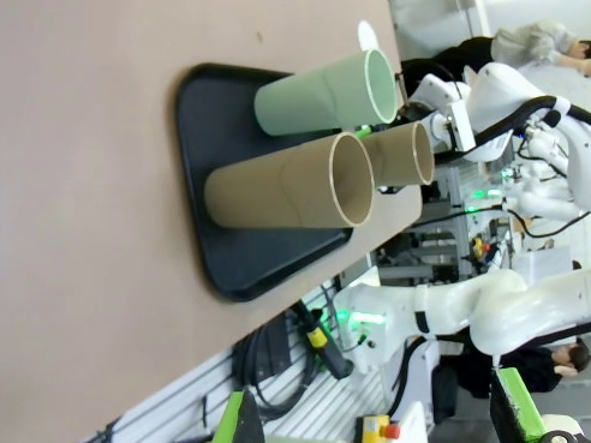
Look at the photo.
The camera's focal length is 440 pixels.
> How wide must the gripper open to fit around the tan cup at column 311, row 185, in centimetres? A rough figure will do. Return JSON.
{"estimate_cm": 7}
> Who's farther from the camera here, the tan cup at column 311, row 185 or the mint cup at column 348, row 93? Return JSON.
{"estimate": "mint cup"}
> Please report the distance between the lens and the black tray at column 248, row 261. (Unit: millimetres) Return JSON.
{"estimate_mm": 494}
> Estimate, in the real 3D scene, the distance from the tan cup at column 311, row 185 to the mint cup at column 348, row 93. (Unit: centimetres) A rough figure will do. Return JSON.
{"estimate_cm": 14}
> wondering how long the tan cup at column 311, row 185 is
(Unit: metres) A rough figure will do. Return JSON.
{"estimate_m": 0.17}
